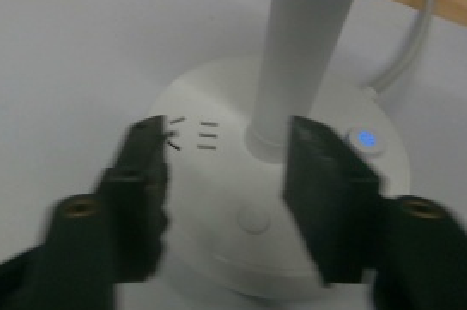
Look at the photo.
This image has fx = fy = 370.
With zero at the image's left edge, would a horizontal ruler reading at the round button @ (253, 216) exceed one at the small blue-lit button @ (363, 139)?
Answer: No.
Does nudging the small blue-lit button @ (363, 139) toward the right edge of the picture mean closing in on the round button @ (253, 216) sideways?
Answer: No.
